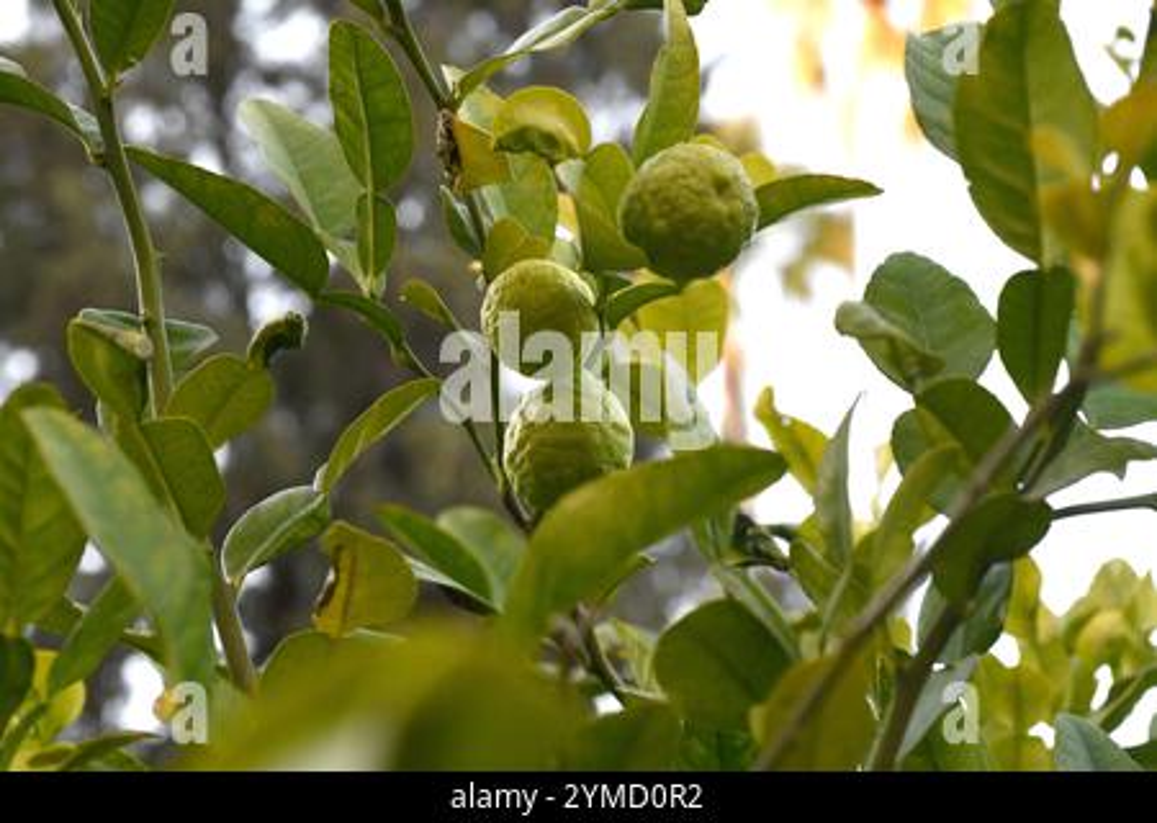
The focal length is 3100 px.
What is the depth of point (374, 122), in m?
1.263
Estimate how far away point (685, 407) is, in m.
1.228
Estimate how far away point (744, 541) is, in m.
1.225
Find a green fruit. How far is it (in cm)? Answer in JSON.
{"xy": [564, 441], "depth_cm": 112.2}
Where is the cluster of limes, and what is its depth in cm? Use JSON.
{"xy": [559, 299], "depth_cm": 115.3}
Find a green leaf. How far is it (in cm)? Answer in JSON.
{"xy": [618, 538], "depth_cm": 91.2}
